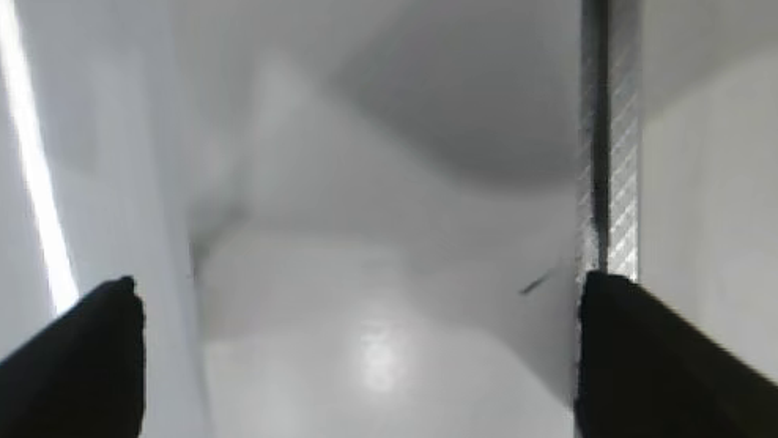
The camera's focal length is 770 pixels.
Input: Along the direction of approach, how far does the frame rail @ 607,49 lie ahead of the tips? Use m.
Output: Approximately 0.036 meters
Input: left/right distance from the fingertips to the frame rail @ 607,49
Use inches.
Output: 1.8 inches right
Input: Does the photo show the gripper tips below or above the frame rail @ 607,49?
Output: Below
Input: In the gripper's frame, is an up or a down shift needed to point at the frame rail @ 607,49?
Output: Up
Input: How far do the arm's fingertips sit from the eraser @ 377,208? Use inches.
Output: Approximately 0.8 inches
